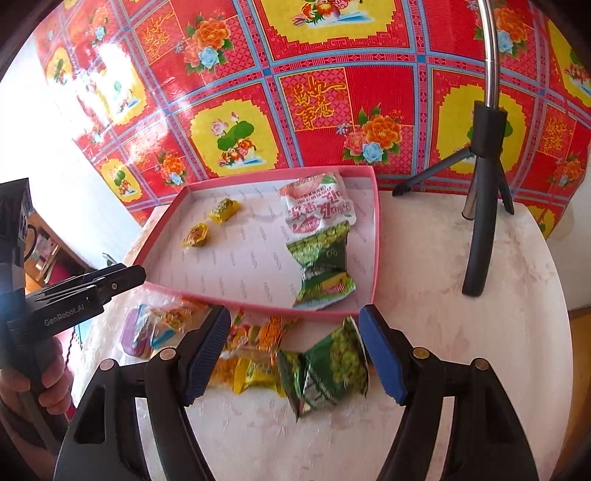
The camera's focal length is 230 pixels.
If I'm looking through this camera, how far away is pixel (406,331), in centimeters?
15 cm
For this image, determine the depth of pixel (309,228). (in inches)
9 in
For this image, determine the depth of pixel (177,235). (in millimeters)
295 mm
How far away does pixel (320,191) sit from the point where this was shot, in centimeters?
23 cm
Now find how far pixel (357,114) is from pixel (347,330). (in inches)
8 in
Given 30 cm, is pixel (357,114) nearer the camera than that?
Yep
